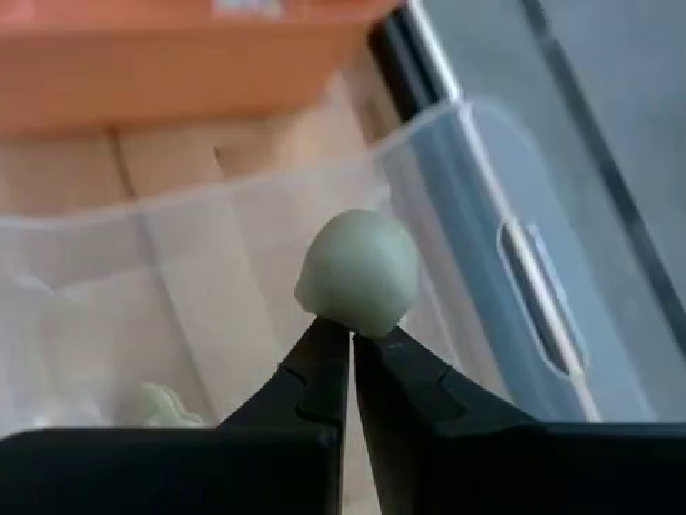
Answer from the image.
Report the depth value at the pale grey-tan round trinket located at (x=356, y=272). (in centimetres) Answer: 9.3 cm
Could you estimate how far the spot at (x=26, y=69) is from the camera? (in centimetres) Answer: 14.1 cm
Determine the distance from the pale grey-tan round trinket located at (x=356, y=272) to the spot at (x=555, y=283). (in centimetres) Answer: 9.7 cm
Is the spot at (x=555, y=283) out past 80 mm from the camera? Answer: yes
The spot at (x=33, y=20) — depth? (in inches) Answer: 4.9 in
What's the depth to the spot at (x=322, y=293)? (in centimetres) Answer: 9.7 cm
